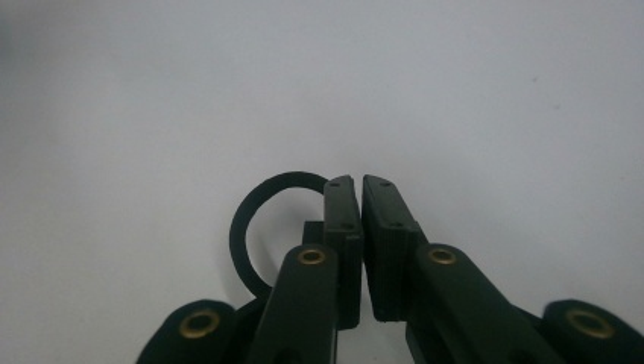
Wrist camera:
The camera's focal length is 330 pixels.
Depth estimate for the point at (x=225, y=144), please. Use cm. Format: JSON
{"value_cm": 15.5}

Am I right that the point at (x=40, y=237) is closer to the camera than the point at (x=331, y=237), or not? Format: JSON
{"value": false}

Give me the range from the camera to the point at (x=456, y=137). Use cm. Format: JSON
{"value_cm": 15.6}

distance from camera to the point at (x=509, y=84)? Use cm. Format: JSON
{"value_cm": 17.4}

